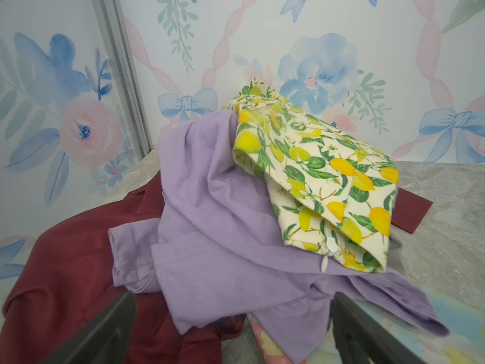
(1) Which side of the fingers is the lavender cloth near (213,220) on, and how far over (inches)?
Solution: 0.6 inches to the left or so.
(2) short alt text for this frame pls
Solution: Pile of fabrics against floral wall
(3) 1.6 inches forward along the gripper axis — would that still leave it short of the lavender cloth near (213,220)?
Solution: yes
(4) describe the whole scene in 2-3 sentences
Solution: Several pieces of fabric are heaped on a grey surface, including a dark red one, a lavender one and one printed with lemons and leaves. Behind them are pale panels decorated with pastel flowers, blue bows and pink ribbons. Two dark, blurry shapes, probably the gripper's fingers, show at the bottom edge.
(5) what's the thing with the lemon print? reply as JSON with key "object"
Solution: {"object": "cloth"}
